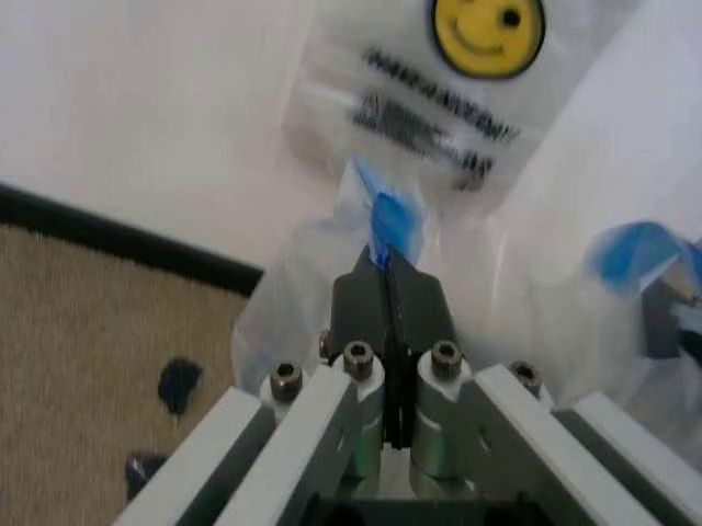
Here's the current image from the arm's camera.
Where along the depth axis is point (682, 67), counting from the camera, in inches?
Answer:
approximately 16.5in
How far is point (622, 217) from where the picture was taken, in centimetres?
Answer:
approximately 54.1cm
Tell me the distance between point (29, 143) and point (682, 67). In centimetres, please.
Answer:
approximately 77.7cm
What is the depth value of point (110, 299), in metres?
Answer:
approximately 0.484m
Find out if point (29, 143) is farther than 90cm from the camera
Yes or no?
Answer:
no
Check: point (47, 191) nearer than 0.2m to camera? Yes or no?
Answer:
no
